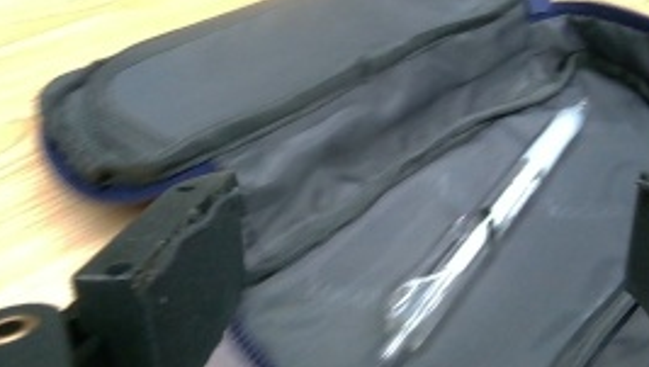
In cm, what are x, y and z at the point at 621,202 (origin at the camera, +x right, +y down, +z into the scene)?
(11.7, 0.8, 19.7)

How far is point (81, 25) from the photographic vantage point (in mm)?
261

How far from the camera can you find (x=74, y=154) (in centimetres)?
18.2

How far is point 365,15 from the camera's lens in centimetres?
22.8

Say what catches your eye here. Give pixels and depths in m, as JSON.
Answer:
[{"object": "pen", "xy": [489, 229], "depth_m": 0.193}, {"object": "pencil case", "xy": [645, 125], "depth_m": 0.218}]

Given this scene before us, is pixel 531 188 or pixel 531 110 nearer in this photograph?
pixel 531 188

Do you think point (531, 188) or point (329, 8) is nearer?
point (531, 188)

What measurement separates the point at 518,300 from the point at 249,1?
0.654 feet

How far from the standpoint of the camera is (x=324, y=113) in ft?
0.625

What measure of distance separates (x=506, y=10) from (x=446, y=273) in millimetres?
118

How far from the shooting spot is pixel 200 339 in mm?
84

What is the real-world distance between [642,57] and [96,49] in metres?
0.247

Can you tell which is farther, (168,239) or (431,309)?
(431,309)

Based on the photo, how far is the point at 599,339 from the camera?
6.39 inches

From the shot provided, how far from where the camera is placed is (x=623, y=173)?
20.5cm

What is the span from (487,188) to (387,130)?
0.045 m

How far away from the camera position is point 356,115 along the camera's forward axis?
19.5 cm

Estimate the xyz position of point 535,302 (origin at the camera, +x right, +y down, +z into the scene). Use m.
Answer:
(0.073, 0.041, 0.176)
